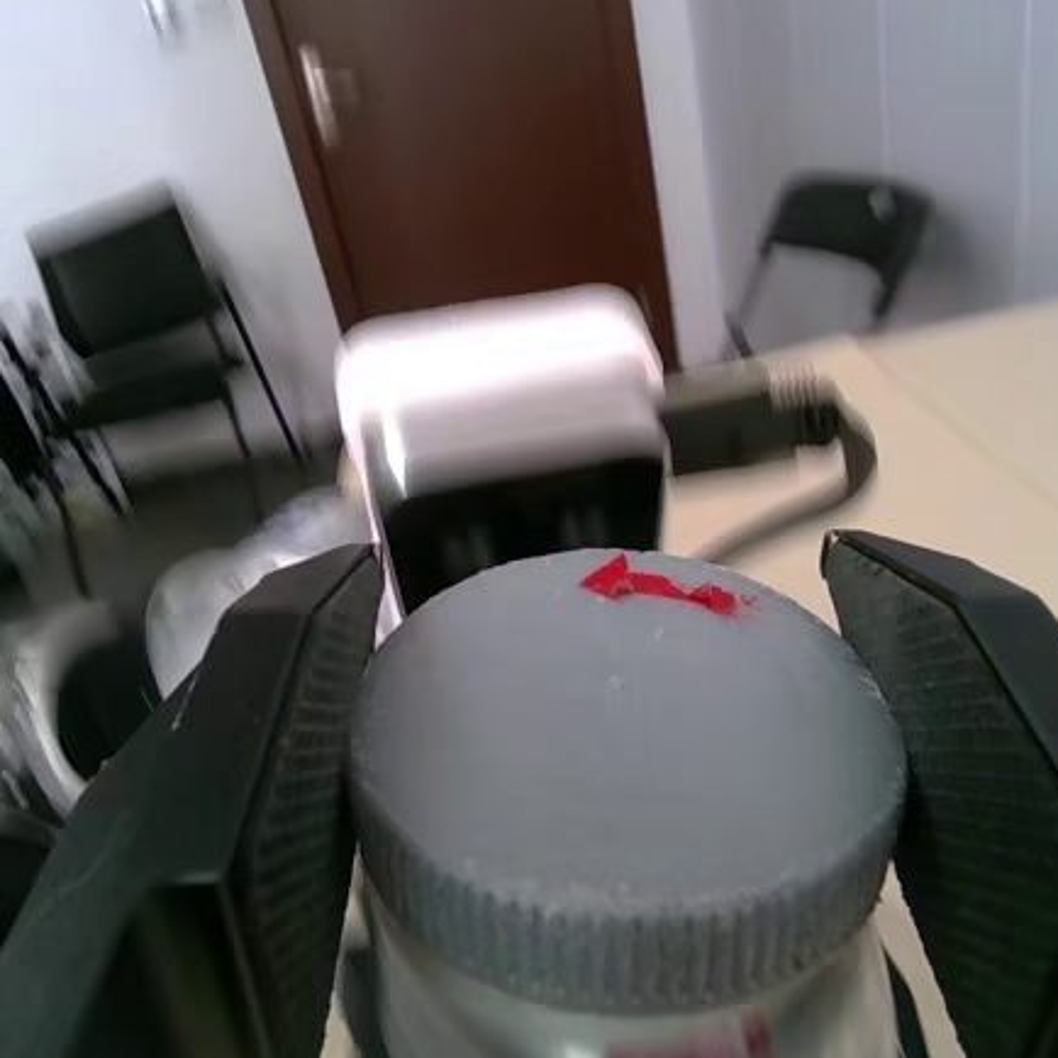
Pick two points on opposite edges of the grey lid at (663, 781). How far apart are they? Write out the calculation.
Actual size ≈ 4.4 cm
Opposite edges: (354, 781), (903, 781)
Size in the image = 903 - 354 = 549 px
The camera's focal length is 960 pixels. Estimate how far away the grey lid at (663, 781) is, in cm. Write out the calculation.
Depth = focal length * actual size / size in the image = 960 * 4.4 / 549 = 7.7 cm
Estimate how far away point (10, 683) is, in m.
0.264
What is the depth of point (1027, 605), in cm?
7.6
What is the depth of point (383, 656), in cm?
9.0
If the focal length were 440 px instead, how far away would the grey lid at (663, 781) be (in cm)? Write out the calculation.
Depth = focal length * actual size / size in the image = 440 * 4.4 / 549 = 3.5 cm
